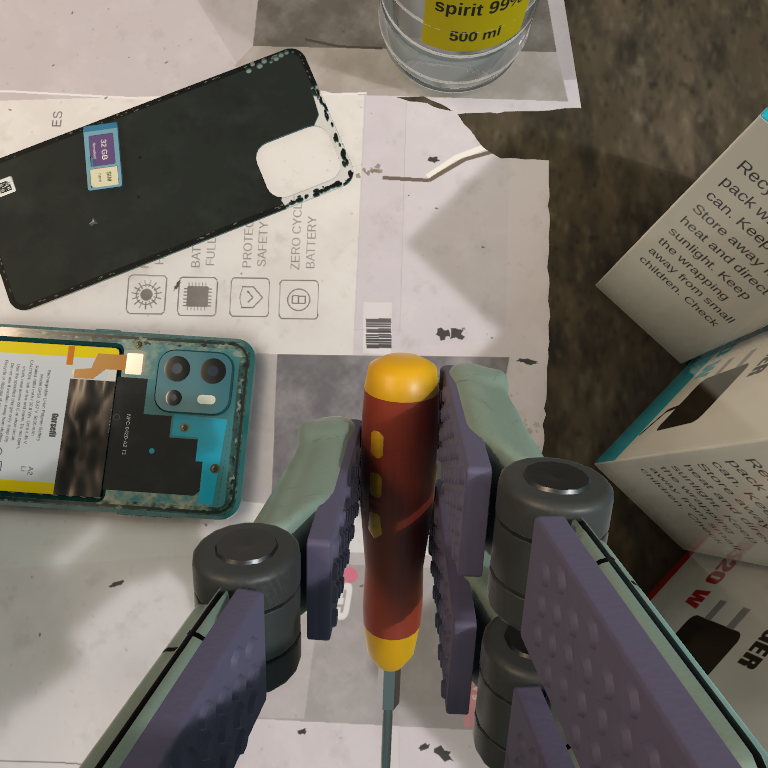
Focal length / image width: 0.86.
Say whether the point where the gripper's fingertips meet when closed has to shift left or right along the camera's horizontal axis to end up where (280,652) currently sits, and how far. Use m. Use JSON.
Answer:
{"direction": "left", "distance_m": 0.017}

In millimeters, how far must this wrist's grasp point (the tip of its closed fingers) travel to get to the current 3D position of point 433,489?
12

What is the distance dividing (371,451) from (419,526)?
0.064 ft

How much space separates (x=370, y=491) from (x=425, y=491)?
11 mm

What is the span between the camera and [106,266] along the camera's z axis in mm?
297

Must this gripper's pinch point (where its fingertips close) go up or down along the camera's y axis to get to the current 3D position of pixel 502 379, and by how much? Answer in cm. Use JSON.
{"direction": "up", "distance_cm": 2.3}

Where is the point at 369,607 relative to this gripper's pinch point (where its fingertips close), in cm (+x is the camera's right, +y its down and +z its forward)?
(-0.6, 2.7, 1.8)

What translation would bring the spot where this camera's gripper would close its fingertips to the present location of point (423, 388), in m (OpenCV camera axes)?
(0.005, -0.021, -0.003)

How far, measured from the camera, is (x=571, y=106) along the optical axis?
308mm

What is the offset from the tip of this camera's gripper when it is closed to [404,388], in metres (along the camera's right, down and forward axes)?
(0.001, -0.021, -0.004)

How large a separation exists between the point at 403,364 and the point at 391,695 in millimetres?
83

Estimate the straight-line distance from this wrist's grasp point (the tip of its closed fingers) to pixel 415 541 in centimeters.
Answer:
1.5

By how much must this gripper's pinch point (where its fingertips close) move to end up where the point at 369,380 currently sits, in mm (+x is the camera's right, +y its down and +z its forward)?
(-5, -23, 0)

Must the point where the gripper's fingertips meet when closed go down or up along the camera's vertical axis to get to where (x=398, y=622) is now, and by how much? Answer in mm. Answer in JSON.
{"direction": "down", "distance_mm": 30}

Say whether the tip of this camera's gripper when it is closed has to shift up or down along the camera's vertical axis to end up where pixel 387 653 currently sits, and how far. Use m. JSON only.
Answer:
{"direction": "down", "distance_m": 0.038}

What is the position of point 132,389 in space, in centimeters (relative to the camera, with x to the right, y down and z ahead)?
(-10.6, 0.2, 28.1)

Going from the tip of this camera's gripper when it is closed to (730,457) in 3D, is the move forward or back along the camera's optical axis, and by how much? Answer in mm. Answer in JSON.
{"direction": "forward", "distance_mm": 44}

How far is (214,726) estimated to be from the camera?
7.4 cm

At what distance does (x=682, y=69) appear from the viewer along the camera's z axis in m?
0.310

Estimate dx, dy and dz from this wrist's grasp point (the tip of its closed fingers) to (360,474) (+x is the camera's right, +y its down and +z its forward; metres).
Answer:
(-0.007, -0.003, 0.009)
